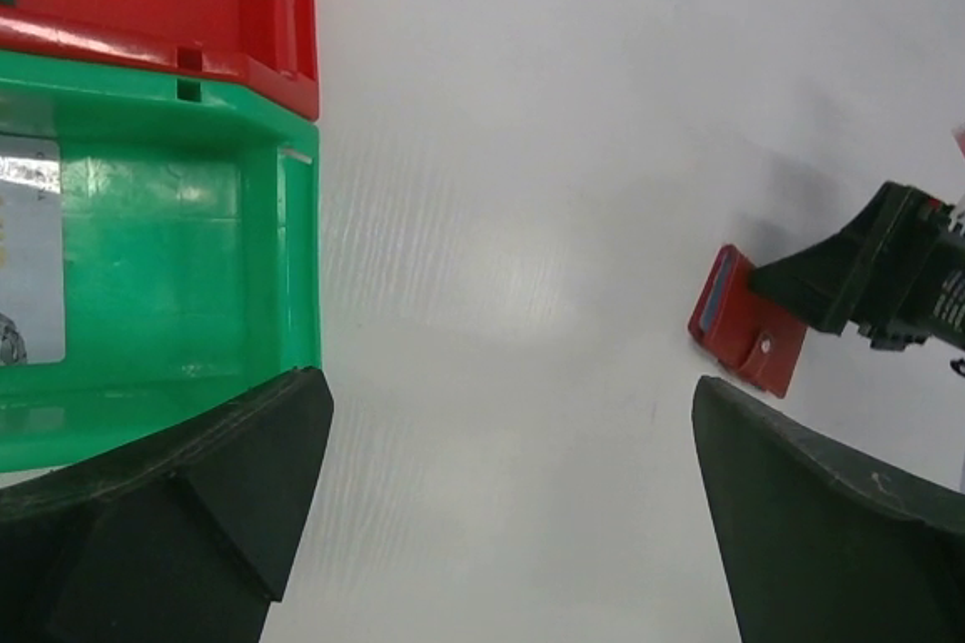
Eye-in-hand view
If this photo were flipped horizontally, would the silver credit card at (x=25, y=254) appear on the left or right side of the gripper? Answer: right
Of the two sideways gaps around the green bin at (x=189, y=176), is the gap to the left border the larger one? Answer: no
